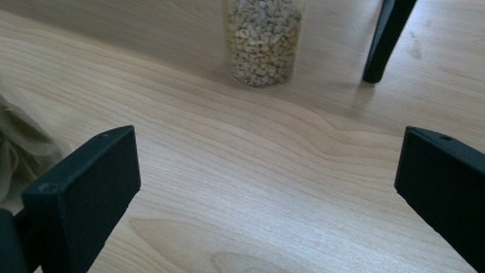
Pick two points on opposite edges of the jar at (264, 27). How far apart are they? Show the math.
Real size ≈ 5.8 cm
Edge pixels: (224, 27), (300, 27)
Size in the image = 300 - 224 = 76 px
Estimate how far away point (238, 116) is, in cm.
22.4
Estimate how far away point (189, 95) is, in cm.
23.9
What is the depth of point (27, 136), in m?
0.16
